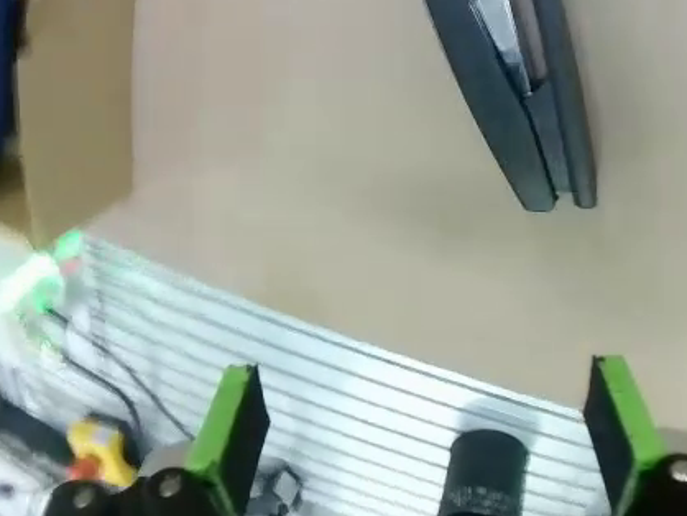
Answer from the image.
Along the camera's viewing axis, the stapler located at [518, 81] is 8.8 inches out.
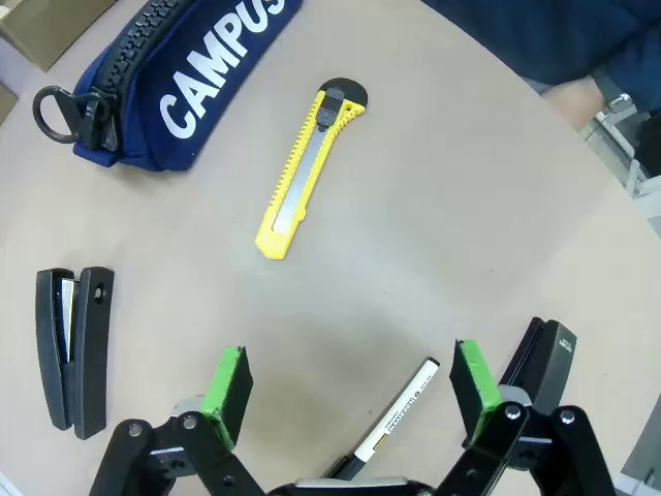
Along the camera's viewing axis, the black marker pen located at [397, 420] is 9.6 inches out.
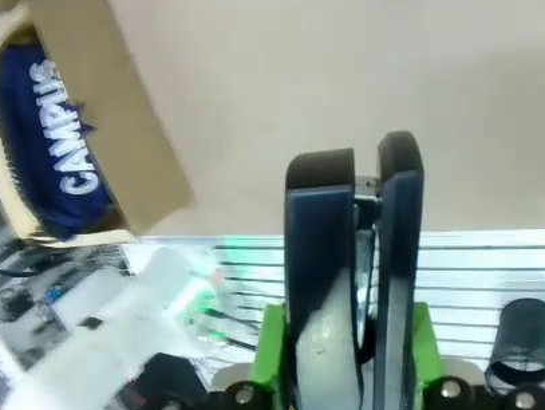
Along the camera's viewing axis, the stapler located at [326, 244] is 5.1 inches out.
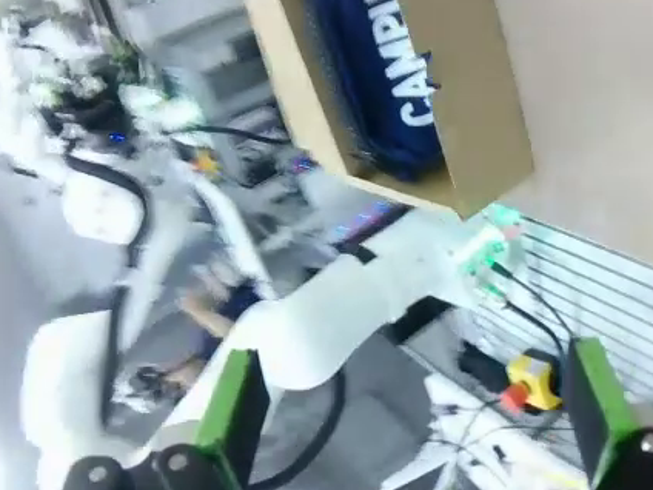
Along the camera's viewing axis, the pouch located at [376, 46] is 17.6 inches out.
